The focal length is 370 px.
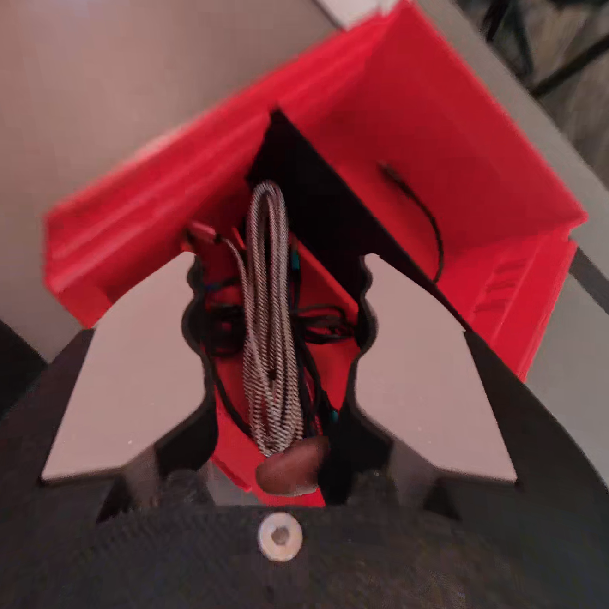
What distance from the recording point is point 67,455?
0.205ft

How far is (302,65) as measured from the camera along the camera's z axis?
0.197 meters

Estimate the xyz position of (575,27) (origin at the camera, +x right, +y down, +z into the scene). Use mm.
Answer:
(1707, -1783, 2374)

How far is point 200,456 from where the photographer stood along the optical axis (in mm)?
77

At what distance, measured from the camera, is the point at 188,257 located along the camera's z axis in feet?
0.383

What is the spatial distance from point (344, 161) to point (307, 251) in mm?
105

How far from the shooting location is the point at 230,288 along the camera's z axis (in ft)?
0.828

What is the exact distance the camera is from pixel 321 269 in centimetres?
28.6

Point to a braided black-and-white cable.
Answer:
(270,317)

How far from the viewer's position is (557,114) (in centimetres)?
200.6

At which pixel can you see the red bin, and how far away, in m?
[134, 221], 0.178 m

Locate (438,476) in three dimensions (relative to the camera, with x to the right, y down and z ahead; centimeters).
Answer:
(2.2, 2.8, 6.6)

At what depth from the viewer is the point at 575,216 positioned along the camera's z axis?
28.9 cm

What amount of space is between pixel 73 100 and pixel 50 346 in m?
0.166

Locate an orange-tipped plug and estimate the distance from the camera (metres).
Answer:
(198,235), 0.237 metres

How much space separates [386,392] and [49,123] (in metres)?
0.271

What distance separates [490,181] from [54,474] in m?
0.336

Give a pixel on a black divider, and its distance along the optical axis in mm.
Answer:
(316,192), 234 mm
